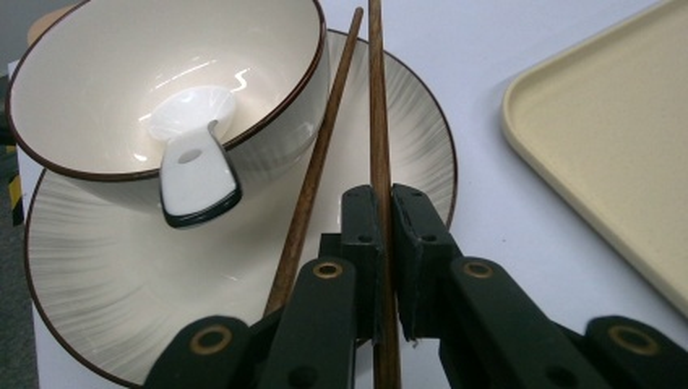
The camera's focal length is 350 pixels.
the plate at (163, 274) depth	15.4 centimeters
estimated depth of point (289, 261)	10.5 centimeters
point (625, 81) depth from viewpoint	19.2 centimeters
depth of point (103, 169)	13.7 centimeters
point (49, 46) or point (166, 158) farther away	point (49, 46)
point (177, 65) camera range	16.8 centimeters
